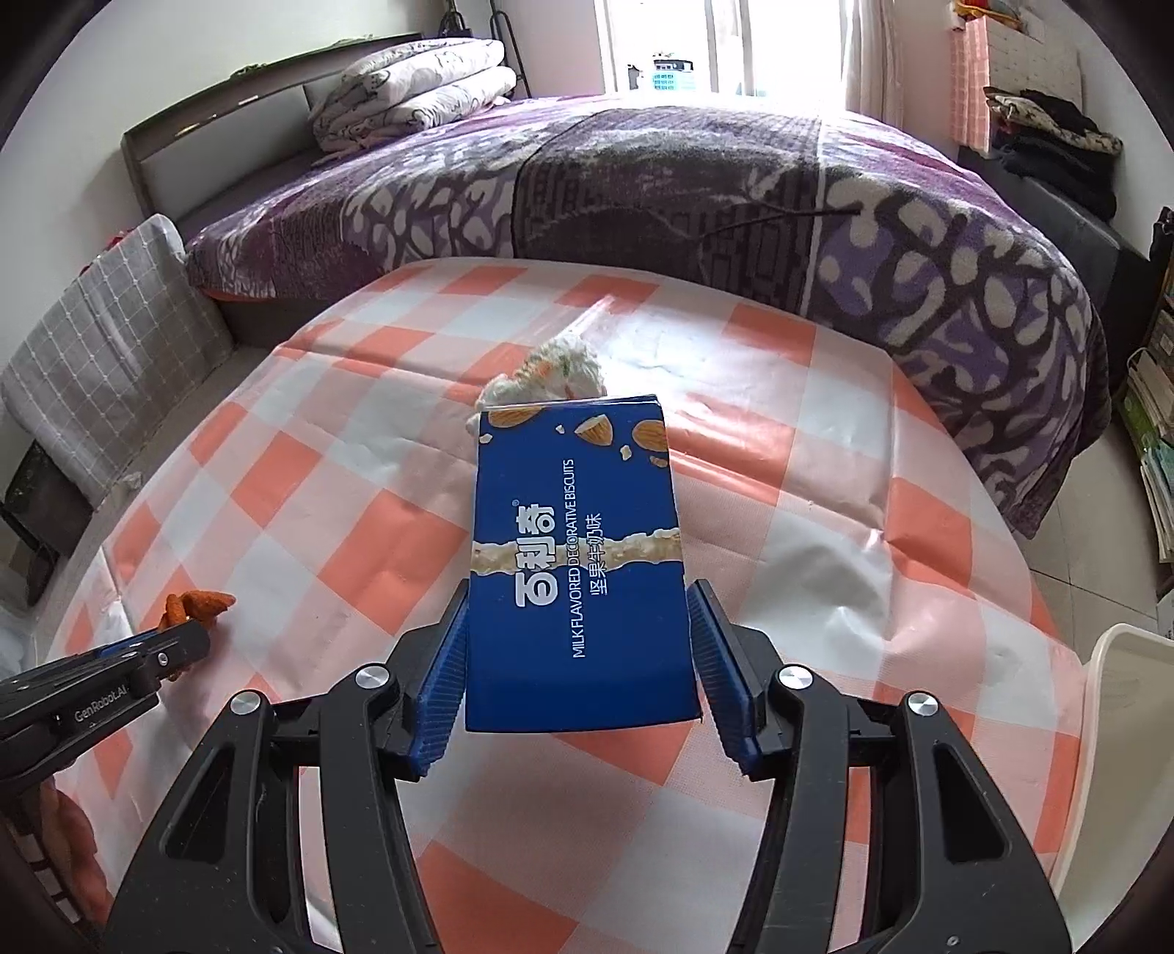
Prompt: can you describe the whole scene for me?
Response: a black gripper is holding a blue biscuit box over a table with an orange and white checked cloth. a second gripper on the left is holding something small and orange, and there's a crumpled whitish thing behind the box. in the background there's a bed with a purple patterned cover, folded bedding and a bright window.

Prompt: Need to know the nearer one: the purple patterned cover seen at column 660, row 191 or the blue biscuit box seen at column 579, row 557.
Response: The closer one is the blue biscuit box.

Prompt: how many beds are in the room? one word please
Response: one

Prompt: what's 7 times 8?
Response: it's 56

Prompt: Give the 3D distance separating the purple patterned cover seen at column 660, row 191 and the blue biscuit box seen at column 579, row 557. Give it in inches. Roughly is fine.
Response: My estimate is 12 inches.

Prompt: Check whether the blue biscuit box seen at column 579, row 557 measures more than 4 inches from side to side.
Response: No

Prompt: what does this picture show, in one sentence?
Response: a gripper holding up a blue box of milk flavored biscuits above a checked tablecloth in a bedroom.

